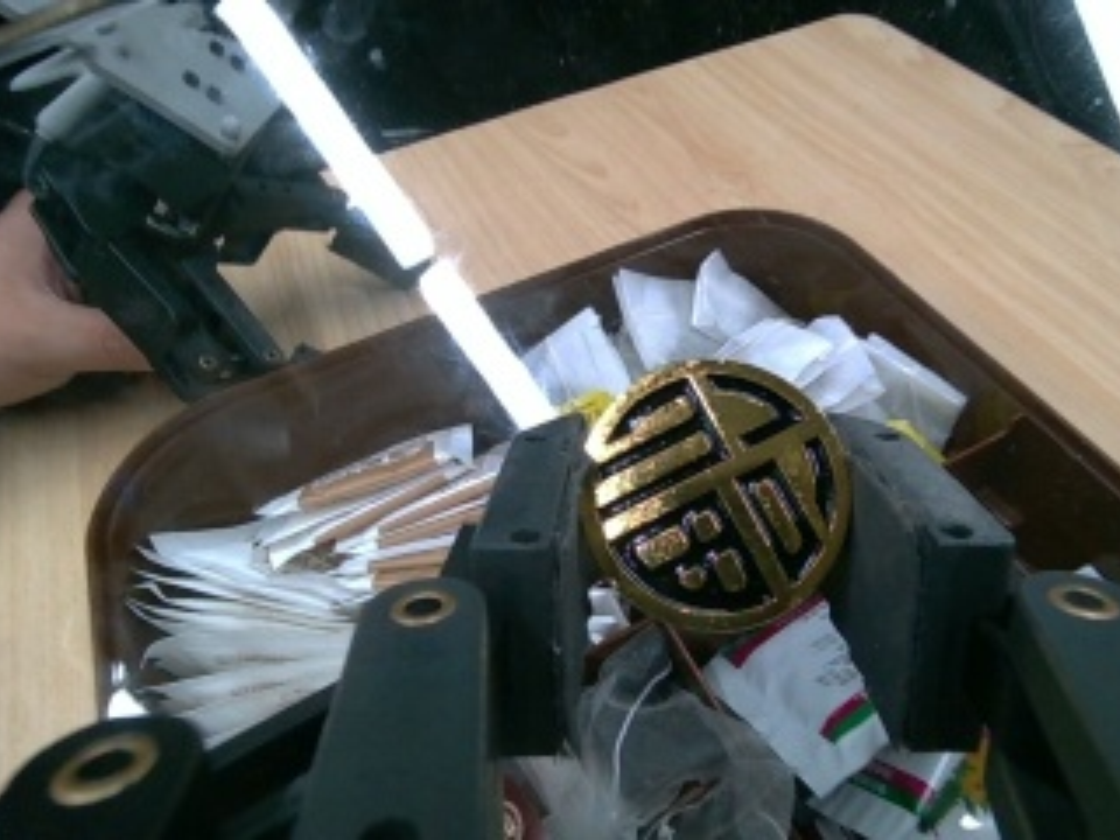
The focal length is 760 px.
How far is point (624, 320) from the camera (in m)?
0.271
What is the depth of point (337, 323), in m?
0.349
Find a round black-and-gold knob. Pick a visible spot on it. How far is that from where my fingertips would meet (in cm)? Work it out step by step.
Where the fingertips would meet: at (699, 464), depth ≈ 11.2 cm
Round black-and-gold knob: at (715, 495), depth ≈ 9.2 cm
Forward = object depth − fingertip depth = 9.2 − 11.2 = -2.0 cm
Right of the fingertips ≈ 0.0 cm
Down from the fingertips ≈ 0.3 cm
Distance = √(forward² + right² + down²) = √((-2.0)² + 0.0² + 0.3²) = 2.0 cm
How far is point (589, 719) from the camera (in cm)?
17.6
